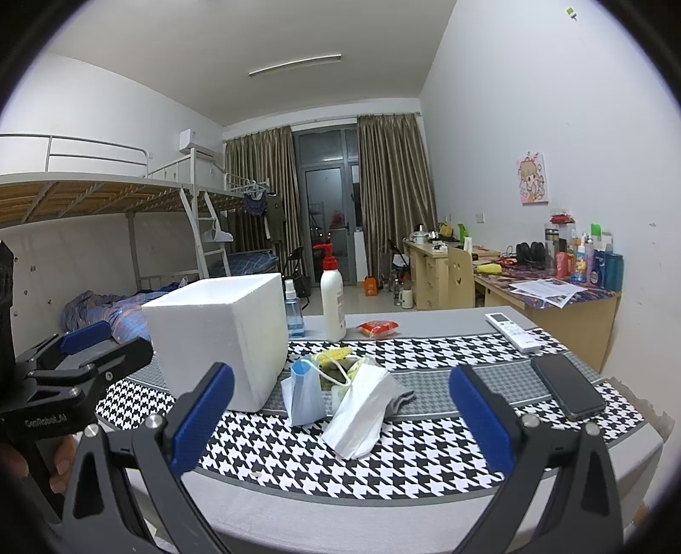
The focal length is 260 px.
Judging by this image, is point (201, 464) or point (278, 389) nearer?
point (201, 464)

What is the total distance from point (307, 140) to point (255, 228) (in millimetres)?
1684

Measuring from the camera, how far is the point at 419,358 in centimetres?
43.4

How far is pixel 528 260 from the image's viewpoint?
110.9 cm

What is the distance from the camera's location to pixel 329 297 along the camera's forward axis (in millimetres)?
505

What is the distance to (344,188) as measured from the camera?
3.896 metres

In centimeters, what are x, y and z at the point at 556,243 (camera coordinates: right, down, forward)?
(99.9, -21.8, 88.7)

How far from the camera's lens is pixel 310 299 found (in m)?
3.648

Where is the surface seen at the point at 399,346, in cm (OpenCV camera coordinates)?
(11.1, 10.6, 48.7)

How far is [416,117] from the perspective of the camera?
131.62 inches

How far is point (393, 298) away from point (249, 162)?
3.138 metres

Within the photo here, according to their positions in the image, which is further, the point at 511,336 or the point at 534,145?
the point at 534,145

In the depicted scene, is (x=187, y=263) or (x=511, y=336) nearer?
(x=511, y=336)

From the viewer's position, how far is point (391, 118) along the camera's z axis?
3.369 metres

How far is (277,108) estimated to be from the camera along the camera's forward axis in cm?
340.8

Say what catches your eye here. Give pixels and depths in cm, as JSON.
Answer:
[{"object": "yellow sponge", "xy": [336, 354], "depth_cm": 36.0}, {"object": "white pump bottle", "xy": [332, 298], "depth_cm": 50.6}, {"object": "grey cloth", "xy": [400, 401], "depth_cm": 31.2}, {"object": "blue face mask", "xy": [304, 396], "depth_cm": 26.7}, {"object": "white remote", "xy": [513, 331], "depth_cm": 43.7}, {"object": "blue spray bottle", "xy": [294, 315], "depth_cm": 56.2}]

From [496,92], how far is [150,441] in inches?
87.35

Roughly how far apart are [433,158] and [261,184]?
99.53 inches
